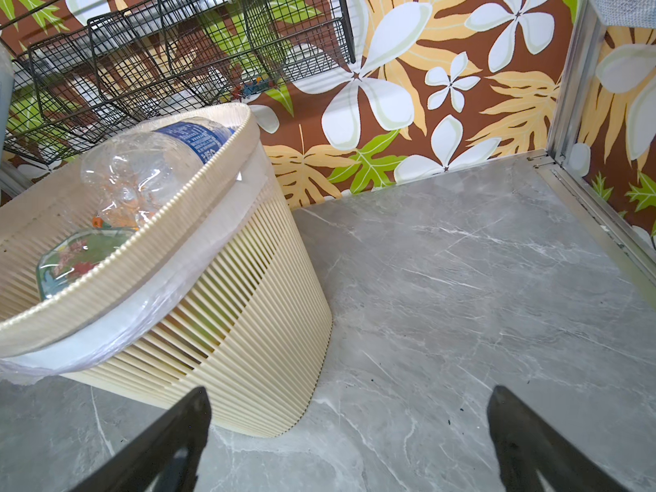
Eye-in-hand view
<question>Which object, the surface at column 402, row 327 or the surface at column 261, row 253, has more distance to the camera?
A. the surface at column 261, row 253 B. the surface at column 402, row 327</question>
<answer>B</answer>
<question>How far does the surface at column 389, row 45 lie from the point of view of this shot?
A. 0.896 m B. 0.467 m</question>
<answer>B</answer>
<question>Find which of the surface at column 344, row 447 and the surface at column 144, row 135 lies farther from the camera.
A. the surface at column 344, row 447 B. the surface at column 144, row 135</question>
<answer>A</answer>
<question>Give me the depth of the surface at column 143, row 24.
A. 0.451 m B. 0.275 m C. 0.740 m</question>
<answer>A</answer>
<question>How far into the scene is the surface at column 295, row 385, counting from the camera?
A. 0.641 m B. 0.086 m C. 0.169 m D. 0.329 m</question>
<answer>D</answer>
